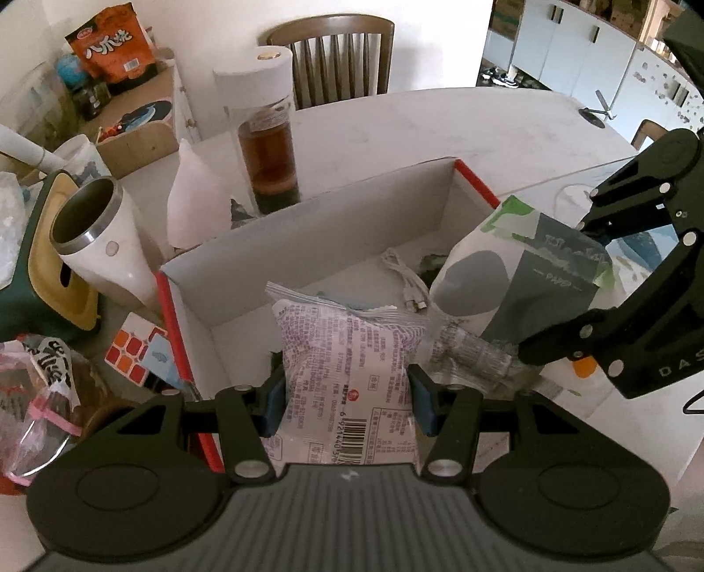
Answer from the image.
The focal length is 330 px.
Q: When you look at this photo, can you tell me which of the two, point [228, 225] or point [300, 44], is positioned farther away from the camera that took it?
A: Point [300, 44].
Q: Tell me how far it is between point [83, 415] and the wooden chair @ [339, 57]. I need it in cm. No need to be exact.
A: ~115 cm.
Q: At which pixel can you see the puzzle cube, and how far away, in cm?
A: [132, 352], 24 cm
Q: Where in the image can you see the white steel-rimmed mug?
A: [106, 238]
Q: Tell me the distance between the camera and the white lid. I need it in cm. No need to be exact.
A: ~21 cm.
